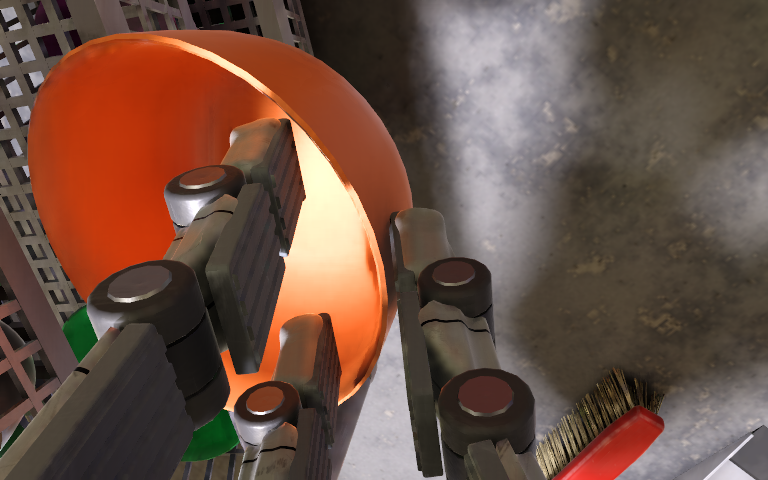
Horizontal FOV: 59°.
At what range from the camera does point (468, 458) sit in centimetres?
9.7

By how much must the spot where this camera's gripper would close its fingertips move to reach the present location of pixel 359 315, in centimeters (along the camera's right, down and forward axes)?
(-0.1, 1.2, 6.2)

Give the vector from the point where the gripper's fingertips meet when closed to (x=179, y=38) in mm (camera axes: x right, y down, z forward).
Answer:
(-39, -57, -2)

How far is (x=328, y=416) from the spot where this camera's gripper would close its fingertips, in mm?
31

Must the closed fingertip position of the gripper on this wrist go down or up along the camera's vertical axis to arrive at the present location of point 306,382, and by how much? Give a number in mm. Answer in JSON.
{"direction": "down", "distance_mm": 20}

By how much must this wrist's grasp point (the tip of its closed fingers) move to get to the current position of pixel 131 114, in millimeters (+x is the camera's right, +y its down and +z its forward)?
(-72, -52, 58)

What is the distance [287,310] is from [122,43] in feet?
0.351

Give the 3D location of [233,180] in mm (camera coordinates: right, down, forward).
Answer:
(-27, -11, 122)

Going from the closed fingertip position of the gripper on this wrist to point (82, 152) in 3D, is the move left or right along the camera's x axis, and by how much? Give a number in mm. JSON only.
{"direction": "left", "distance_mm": 85}

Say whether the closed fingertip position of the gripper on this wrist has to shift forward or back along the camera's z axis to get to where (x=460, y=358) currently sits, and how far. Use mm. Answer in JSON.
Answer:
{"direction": "back", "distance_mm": 38}

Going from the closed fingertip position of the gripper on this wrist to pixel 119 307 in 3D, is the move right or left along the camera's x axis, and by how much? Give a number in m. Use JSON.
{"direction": "left", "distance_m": 0.028}

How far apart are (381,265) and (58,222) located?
11.3 cm

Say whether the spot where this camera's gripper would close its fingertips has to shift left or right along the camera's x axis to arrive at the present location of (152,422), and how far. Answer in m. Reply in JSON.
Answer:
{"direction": "left", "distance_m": 0.022}

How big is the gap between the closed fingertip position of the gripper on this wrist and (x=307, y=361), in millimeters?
21

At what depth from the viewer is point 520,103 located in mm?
504

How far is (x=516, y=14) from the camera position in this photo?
47.5 cm

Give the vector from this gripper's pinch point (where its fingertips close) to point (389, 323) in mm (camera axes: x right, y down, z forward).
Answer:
(8, 9, 16)

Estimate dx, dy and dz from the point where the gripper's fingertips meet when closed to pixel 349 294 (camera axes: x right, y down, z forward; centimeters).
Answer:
(-0.5, 0.6, 7.2)

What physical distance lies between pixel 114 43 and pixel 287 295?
10.7 cm

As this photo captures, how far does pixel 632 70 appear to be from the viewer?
18.78 inches
